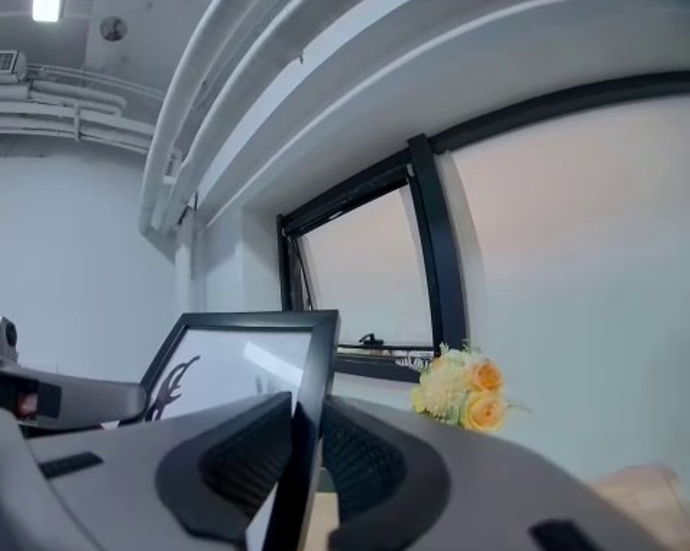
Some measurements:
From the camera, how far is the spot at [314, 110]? From the viewpoint of this photo, the spot at [314, 110] is 32.0 inches away.
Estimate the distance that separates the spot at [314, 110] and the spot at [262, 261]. The real-world distance between the spot at [314, 110] and the spot at [262, 261] is approximately 31.9 inches.
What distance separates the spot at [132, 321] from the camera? The estimated depth of the spot at [132, 321] from the camera is 48.7 inches.
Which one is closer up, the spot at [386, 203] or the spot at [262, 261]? Looking at the spot at [386, 203] and the spot at [262, 261], the camera sits closer to the spot at [386, 203].
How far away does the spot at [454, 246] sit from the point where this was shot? The camera sees the spot at [454, 246] at a depth of 28.1 inches.
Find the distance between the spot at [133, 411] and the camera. Measured from the camera, the spot at [133, 411] is 3.2 inches away.
